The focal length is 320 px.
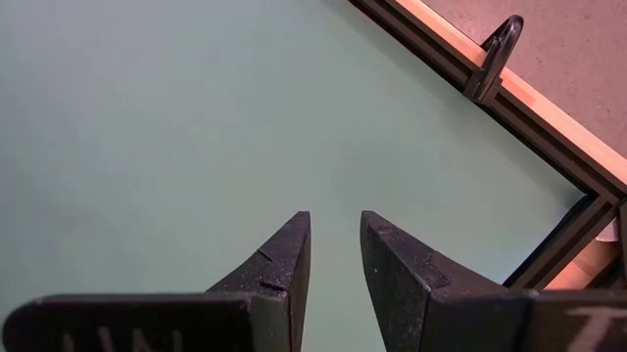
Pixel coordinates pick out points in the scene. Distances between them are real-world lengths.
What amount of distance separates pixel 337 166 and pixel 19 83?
0.381m

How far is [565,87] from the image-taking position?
1058mm

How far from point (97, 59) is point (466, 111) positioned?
0.393 m

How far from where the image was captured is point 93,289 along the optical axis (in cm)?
33.6

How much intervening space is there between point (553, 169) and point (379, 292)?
270 mm

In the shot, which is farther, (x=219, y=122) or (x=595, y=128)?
(x=595, y=128)

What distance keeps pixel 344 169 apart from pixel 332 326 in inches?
5.76

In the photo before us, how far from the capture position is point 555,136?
272 mm

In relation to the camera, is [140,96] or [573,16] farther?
[573,16]

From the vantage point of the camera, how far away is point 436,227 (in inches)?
11.34

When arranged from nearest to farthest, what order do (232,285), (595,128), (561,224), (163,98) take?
1. (232,285)
2. (561,224)
3. (163,98)
4. (595,128)

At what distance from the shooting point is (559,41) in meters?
1.068

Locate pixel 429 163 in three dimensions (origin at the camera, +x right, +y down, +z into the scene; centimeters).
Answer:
(10.7, -1.2, 29.3)

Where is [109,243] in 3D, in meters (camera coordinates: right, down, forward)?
(-0.217, 0.072, 0.336)

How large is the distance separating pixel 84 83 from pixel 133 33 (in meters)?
0.079

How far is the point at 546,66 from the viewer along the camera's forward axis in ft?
3.511

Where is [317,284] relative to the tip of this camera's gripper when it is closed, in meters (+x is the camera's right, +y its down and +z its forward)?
(-0.006, 0.083, 0.191)

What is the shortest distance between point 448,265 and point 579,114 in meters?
1.317

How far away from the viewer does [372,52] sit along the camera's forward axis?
1.009 ft

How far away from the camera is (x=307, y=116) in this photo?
1.027 feet

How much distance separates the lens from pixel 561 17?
107.1 cm

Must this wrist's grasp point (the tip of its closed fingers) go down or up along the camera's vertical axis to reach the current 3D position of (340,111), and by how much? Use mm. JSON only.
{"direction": "up", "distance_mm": 81}

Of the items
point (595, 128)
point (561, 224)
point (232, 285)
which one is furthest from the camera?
point (595, 128)

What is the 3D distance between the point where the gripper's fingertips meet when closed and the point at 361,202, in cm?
19.4

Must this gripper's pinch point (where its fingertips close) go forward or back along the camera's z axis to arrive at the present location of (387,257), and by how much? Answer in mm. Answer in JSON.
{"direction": "back", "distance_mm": 28}

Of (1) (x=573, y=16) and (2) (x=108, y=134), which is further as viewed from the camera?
(1) (x=573, y=16)

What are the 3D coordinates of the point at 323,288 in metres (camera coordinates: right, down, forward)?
(0.010, 0.105, 0.299)
